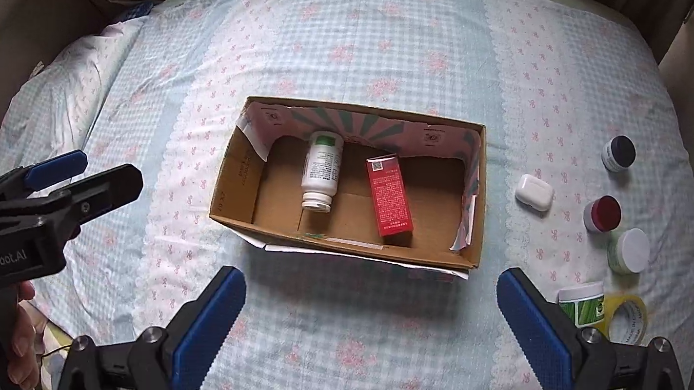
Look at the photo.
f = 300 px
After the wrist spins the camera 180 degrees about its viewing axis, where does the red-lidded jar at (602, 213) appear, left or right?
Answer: left
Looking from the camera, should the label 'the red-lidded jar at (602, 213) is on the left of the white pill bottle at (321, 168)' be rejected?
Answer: yes
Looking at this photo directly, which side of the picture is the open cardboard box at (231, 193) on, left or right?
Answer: left
